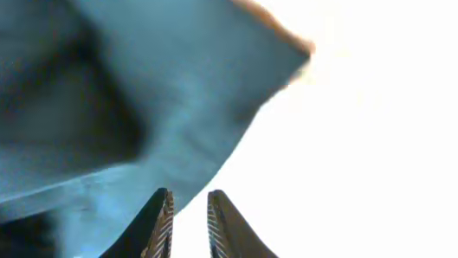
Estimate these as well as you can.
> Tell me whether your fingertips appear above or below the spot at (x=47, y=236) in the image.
above
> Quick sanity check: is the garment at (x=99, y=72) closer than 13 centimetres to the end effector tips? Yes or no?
yes
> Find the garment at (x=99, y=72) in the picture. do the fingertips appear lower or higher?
lower
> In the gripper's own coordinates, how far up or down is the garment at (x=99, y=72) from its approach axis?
2.2 centimetres up
